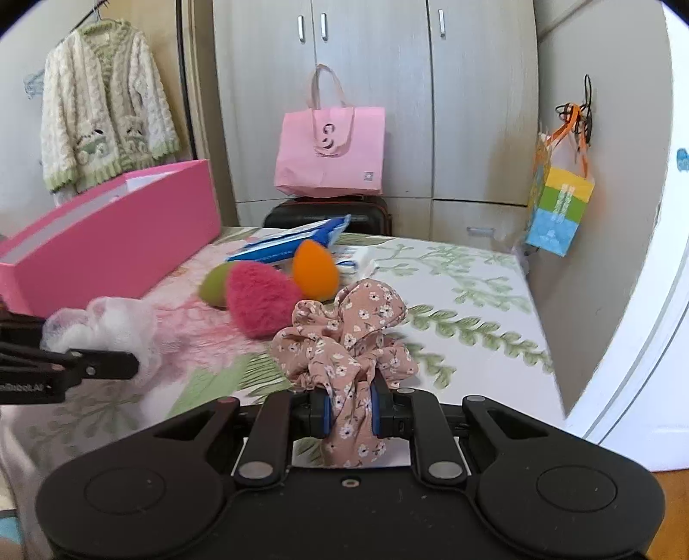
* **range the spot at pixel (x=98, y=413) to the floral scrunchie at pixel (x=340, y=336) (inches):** 7.6
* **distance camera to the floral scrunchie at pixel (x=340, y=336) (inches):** 5.6
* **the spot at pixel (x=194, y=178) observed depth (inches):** 13.6
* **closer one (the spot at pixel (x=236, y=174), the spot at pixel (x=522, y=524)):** spot at pixel (x=522, y=524)
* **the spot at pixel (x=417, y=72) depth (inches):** 29.8
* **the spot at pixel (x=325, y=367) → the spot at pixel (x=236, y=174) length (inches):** 43.7
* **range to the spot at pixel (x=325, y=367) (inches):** 4.8
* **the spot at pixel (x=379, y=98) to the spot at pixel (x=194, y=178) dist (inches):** 28.6
